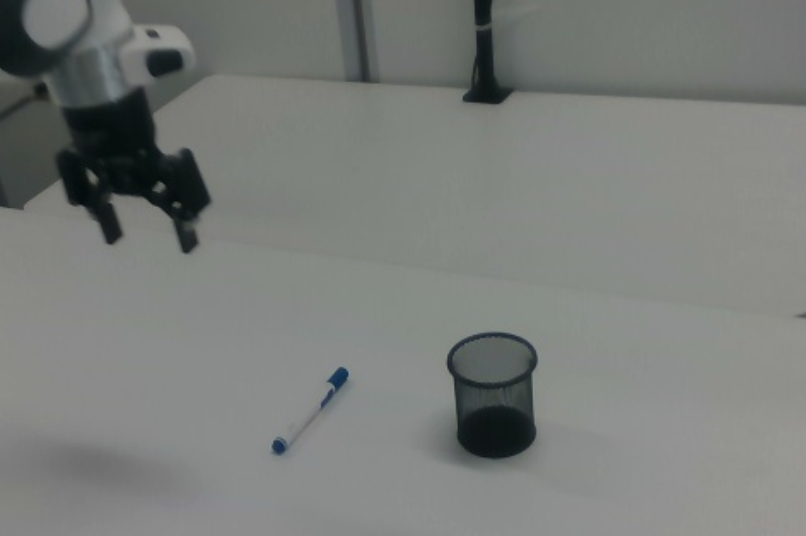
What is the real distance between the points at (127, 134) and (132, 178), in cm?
4.8
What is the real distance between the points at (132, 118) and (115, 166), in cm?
6.4
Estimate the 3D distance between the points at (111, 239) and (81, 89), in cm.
19.4
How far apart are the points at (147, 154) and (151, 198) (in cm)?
4.3
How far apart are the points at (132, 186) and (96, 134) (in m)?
0.07
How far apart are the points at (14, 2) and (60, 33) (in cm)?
4.6
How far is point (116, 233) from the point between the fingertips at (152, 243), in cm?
4.4
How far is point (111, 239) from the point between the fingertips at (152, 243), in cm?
4.4
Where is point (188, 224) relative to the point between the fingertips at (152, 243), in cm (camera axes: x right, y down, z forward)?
4.2, -1.5, -4.7
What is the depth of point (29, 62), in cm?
78.2
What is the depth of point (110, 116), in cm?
90.1
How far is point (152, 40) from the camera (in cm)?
89.5
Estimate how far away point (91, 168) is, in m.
0.97
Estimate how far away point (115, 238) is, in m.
1.04
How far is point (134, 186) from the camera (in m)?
0.95
